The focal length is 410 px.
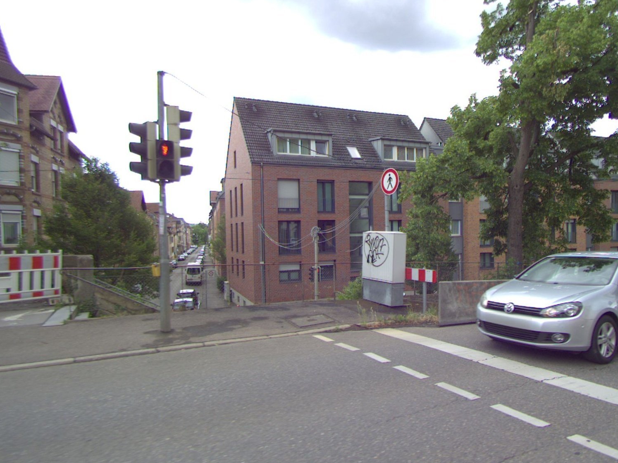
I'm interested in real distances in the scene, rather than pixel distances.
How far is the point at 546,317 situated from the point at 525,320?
12.5 inches

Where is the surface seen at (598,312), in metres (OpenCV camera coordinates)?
(3.90, 1.04, 5.30)

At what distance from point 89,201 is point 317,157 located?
18590 millimetres

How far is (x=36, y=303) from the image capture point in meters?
8.30

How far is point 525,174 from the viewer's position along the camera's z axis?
17071mm

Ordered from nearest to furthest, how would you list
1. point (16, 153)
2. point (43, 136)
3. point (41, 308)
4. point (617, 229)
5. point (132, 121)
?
1. point (132, 121)
2. point (41, 308)
3. point (16, 153)
4. point (43, 136)
5. point (617, 229)

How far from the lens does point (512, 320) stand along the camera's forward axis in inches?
238

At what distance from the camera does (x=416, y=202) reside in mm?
14312

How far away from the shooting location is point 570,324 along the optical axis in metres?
5.45

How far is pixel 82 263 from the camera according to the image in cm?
719

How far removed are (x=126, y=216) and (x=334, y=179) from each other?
58.2 feet

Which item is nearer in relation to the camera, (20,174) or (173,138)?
(173,138)

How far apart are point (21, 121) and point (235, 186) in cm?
1354

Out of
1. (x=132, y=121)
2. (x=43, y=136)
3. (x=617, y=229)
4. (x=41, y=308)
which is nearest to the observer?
(x=132, y=121)

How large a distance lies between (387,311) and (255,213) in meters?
20.0

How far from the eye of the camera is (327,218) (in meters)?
29.5

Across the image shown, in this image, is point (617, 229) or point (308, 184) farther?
point (617, 229)

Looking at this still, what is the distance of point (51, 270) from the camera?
9044mm

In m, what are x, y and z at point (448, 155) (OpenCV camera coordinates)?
(5.04, -2.66, 14.56)

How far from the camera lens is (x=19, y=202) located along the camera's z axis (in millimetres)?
22939

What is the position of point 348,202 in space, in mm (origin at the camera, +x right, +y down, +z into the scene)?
(3203, -2232, 32473)

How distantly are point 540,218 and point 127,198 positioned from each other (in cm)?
1537

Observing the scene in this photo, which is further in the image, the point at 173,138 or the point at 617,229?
the point at 617,229
